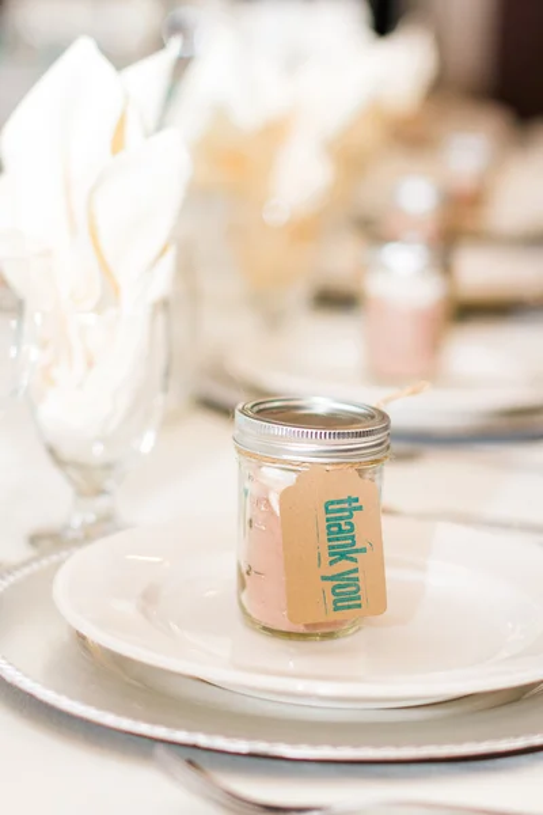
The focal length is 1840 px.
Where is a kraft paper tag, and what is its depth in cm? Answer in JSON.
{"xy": [333, 546], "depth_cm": 82.6}
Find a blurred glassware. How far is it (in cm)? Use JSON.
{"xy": [98, 402], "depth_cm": 101.1}
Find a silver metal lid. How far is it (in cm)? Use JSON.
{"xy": [312, 429], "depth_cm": 81.8}
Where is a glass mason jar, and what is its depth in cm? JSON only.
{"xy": [295, 510], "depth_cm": 82.1}
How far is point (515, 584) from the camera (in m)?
0.89
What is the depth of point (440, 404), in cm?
129.6
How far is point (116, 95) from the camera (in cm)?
97.2
